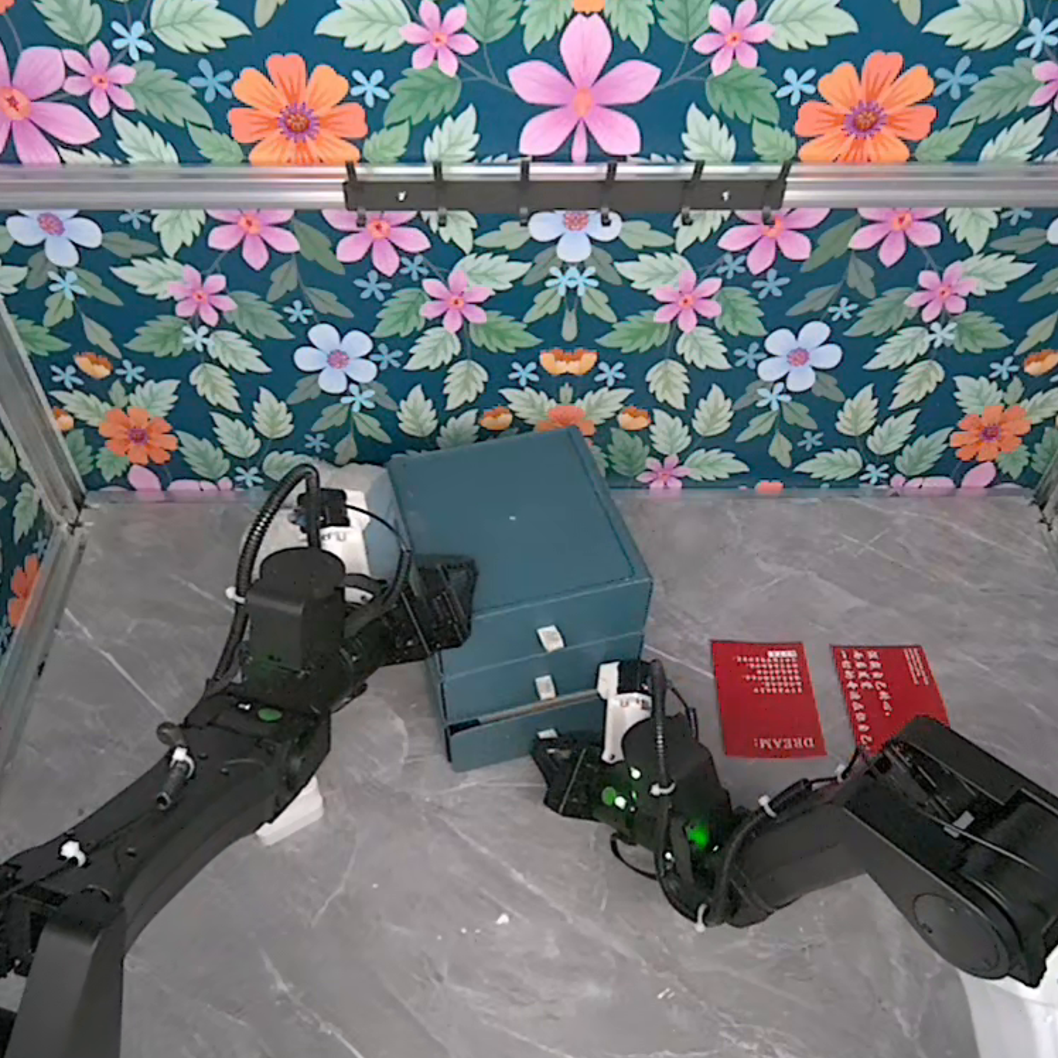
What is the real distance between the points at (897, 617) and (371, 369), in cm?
63.0
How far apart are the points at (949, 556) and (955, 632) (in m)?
0.11
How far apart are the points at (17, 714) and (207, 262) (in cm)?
49.7
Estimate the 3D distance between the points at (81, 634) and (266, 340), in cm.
36.9
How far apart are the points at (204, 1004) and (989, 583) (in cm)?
90.2
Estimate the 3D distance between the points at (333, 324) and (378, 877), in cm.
56.3
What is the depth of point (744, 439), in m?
1.21
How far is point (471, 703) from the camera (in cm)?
89.5
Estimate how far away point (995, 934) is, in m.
0.53
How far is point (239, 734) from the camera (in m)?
0.64
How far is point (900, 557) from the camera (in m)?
1.17
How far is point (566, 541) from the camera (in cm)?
88.6
